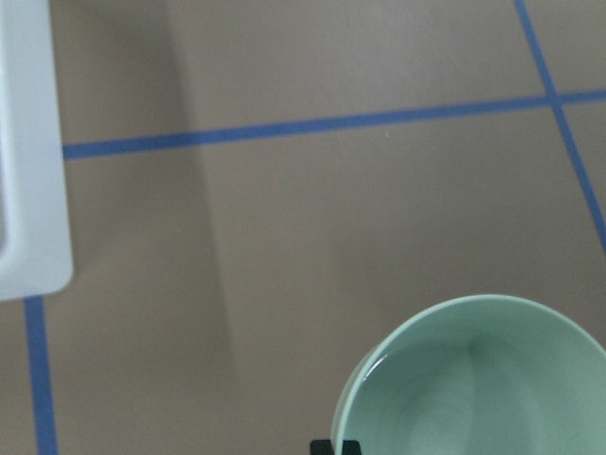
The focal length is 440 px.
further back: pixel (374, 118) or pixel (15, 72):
pixel (374, 118)
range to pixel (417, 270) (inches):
12
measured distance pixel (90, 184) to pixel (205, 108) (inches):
3
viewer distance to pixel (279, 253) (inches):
11
